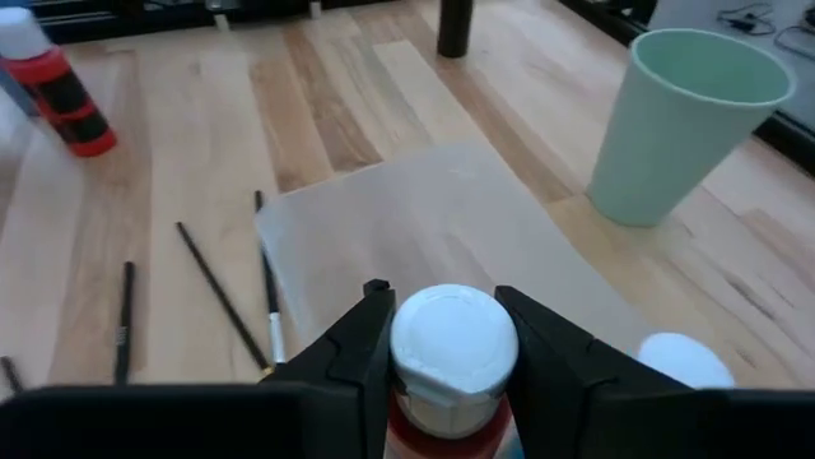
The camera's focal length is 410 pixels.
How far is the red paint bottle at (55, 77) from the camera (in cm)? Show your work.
Real size: about 3.2 cm
Opposite edges: (32, 96), (70, 66)
Size in the image = sqrt((70 - 32)^2 + (96 - 66)^2) = 48 px
Depth = focal length * real size / size in the image = 410 * 3.2 / 48 = 27.3 cm
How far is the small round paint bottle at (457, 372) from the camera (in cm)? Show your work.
Real size: about 2.2 cm
Opposite edges: (395, 370), (509, 374)
Size in the image = sqrt((509 - 395)^2 + (374 - 370)^2) = 114 px
Depth = focal length * real size / size in the image = 410 * 2.2 / 114 = 7.9 cm
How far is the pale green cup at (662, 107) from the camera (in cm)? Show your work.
Real size: about 7.5 cm
Opposite edges: (626, 70), (716, 164)
Size in the image = sqrt((716 - 626)^2 + (164 - 70)^2) = 130 px
Depth = focal length * real size / size in the image = 410 * 7.5 / 130 = 23.7 cm
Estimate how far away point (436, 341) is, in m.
0.08
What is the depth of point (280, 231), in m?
0.28
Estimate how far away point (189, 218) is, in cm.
28.4
